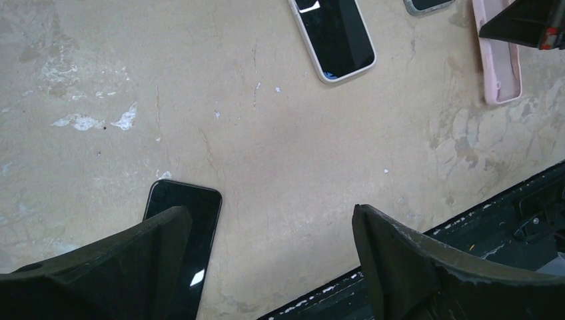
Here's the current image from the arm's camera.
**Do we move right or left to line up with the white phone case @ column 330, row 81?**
Right for the white phone case @ column 330, row 81.

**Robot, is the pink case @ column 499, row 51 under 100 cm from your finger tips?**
Yes

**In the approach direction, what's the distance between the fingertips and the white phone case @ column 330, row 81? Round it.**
About 20 cm.

